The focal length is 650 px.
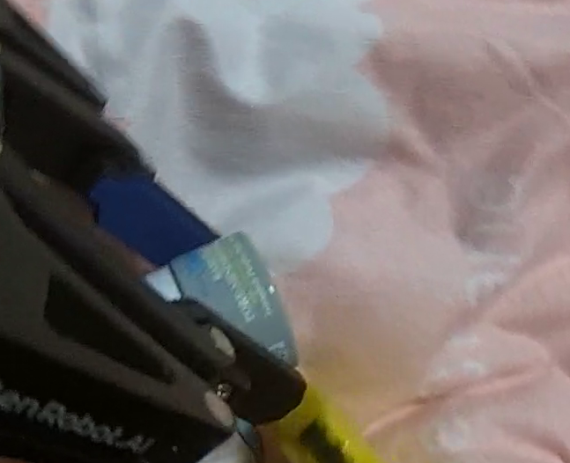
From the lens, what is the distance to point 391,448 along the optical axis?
0.647ft

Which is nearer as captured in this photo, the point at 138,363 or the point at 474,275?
the point at 138,363

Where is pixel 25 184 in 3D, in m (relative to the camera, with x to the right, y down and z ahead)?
(-0.043, -0.009, 0.103)

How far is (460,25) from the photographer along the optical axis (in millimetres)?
206

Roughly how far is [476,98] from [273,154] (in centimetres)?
6.7

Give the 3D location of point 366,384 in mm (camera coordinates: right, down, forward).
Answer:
(25, 48, 204)

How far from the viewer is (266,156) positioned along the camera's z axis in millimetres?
210

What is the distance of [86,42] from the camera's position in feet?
0.629

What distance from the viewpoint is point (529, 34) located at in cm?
20.9

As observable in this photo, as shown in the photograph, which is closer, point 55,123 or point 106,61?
point 55,123

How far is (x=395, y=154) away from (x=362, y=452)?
0.095 meters

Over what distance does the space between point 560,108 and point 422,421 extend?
11.7 centimetres

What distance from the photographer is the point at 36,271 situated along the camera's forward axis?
0.083 meters

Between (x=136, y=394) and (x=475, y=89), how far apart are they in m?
0.160

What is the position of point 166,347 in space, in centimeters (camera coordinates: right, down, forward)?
(-2.1, 1.9, 11.4)

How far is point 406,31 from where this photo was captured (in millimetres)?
203

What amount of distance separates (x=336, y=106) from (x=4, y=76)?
0.340 ft

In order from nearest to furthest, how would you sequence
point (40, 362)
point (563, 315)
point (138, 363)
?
point (40, 362), point (138, 363), point (563, 315)

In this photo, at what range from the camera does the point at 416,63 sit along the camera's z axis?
0.203 m

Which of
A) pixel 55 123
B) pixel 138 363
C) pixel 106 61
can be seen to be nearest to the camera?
pixel 138 363

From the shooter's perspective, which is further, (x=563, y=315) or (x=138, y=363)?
(x=563, y=315)

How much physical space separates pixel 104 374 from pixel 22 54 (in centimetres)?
10.3

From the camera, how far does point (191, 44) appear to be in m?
0.197
